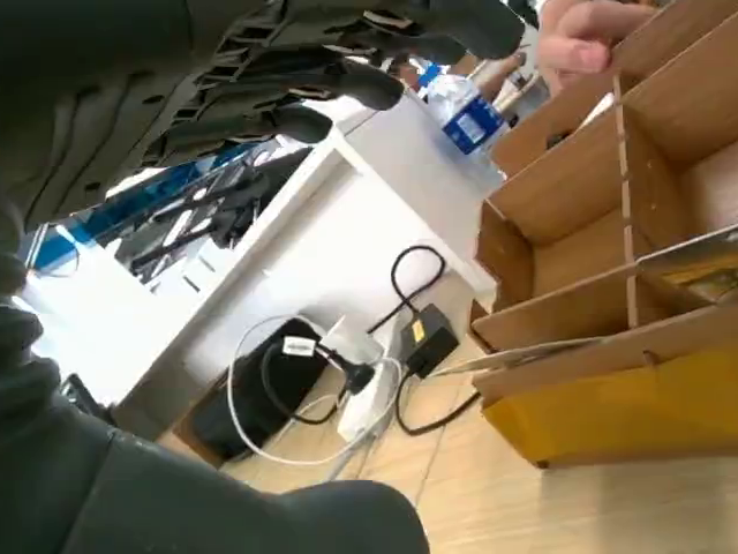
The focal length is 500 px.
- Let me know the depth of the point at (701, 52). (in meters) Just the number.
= 0.28
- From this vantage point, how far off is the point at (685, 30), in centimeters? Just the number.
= 29
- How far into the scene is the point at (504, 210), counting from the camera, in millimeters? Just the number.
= 393
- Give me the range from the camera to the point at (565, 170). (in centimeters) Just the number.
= 35
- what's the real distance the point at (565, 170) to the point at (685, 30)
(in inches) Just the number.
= 4
